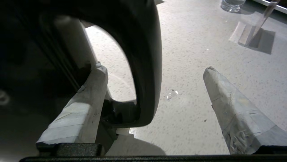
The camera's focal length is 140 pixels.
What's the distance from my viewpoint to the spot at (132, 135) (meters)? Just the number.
0.220
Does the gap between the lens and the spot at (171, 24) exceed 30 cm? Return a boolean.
true
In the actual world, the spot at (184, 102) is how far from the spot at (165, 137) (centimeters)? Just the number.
7.1
